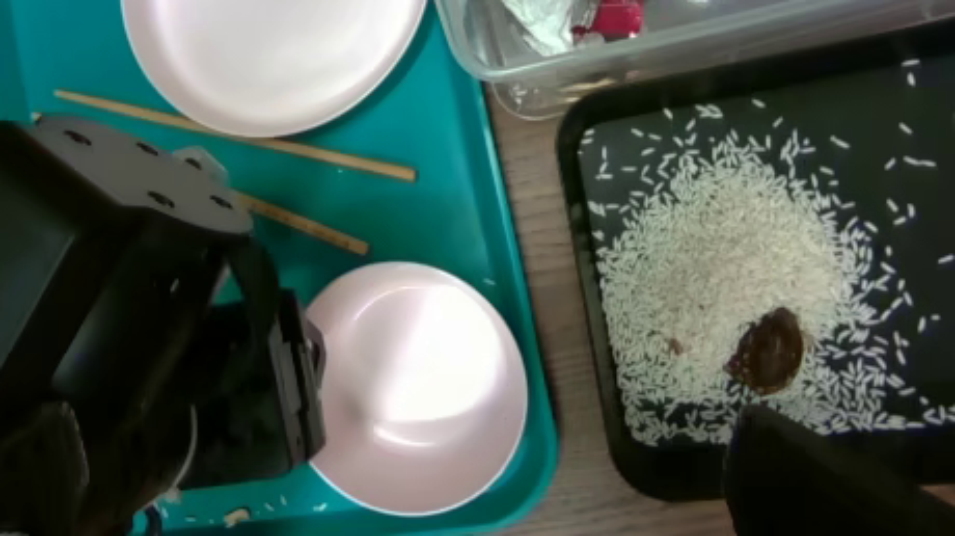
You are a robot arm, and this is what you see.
<question>Determine if the end effector, advanced 50 centimeters along its pointing direction, would still be short of the teal tray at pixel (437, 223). (yes/no)</question>
<answer>no</answer>
<question>In the approach direction, what's the distance between the fingertips and the plate at pixel (422, 391)? In centimetres, please. Tell me briefly.</question>
<answer>About 21.2 centimeters.</answer>
<question>How far left/right must the TCP travel to sit in line with the plate at pixel (422, 391)? In centimetres, please. Tell me briefly.</question>
<answer>1.0 centimeters right, roughly.</answer>
<question>Relative to my fingertips, how far to the side is the teal tray? In centimetres, please. Tell me briefly.</question>
<answer>About 1.8 centimeters right, I think.</answer>
